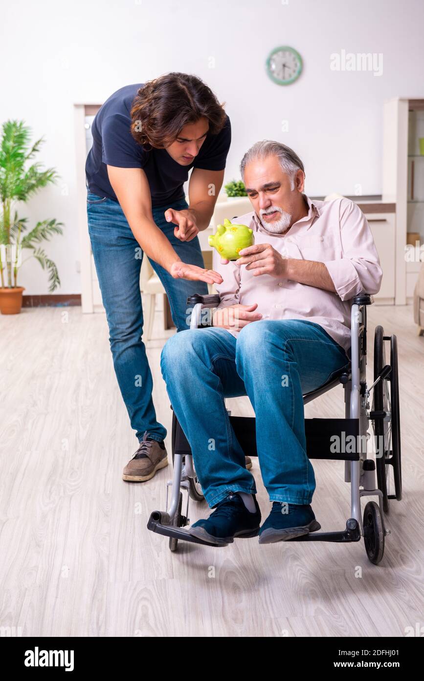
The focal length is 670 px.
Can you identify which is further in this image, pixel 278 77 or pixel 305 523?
pixel 278 77

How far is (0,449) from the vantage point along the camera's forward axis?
2.45 metres

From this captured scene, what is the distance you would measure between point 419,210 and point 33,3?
3.56 meters

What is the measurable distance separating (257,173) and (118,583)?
1.08 m

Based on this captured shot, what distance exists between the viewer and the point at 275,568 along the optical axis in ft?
5.22

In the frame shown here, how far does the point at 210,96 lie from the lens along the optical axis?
1813 millimetres

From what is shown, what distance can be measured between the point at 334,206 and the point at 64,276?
4.43 meters

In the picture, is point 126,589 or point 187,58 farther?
point 187,58

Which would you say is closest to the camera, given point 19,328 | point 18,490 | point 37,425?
point 18,490

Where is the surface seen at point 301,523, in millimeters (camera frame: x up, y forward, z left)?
(-383, 1406, -186)

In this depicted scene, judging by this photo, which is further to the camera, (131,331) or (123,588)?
(131,331)

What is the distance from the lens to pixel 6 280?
5902mm

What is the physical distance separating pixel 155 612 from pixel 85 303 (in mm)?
4336

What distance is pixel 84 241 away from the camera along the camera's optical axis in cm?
543

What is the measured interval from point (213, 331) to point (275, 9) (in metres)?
4.77

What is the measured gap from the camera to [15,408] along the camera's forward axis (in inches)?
116

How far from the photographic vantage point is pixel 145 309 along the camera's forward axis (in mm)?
4211

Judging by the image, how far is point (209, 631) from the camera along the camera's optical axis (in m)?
1.33

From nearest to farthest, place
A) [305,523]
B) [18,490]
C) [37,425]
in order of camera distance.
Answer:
[305,523] → [18,490] → [37,425]

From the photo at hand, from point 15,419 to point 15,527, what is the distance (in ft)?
3.34

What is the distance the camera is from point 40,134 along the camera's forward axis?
18.6 ft

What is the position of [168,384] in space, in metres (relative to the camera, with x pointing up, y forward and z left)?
(-0.10, 1.56, 0.10)

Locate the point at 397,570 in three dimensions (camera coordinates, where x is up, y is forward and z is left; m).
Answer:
(-0.53, 1.54, -0.43)
